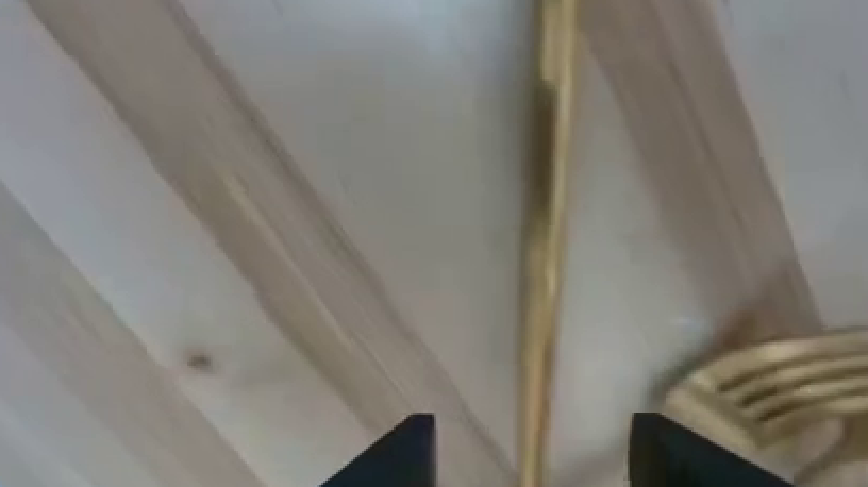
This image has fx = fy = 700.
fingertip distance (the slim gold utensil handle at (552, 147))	2 inches.
